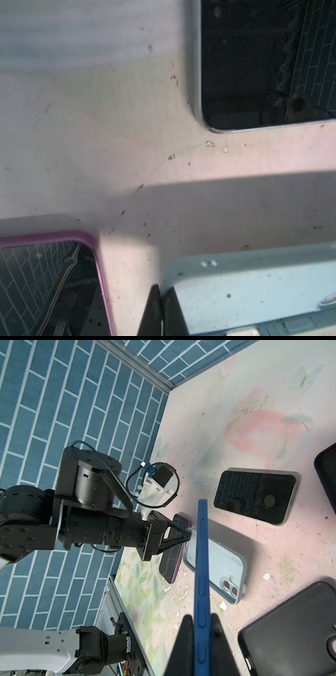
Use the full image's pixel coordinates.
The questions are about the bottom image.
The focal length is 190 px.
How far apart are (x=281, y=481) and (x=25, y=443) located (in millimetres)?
687

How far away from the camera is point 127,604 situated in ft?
2.016

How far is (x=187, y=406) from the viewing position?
1.896ft

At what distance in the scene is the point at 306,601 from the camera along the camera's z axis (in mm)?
200

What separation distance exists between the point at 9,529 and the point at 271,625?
0.322m

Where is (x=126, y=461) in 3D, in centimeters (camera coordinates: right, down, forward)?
(-14.9, -16.2, 75.7)

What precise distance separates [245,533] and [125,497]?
195 mm

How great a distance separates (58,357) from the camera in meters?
0.620

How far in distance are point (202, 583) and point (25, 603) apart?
2.682 ft

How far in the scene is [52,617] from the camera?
2.442 feet

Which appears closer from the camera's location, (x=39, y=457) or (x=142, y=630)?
(x=142, y=630)

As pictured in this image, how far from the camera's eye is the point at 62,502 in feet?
0.788

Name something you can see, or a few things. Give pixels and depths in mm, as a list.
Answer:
- blue-edged phone (201, 561): 99 mm
- empty black case (305, 627): 194 mm

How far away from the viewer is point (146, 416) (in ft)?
2.487

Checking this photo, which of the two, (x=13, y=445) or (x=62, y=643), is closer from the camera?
(x=62, y=643)

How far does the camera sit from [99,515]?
0.881 feet

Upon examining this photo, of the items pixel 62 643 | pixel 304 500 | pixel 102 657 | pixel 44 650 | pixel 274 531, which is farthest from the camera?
pixel 102 657

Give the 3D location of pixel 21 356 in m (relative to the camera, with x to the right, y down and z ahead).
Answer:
(-0.376, -0.372, 0.588)
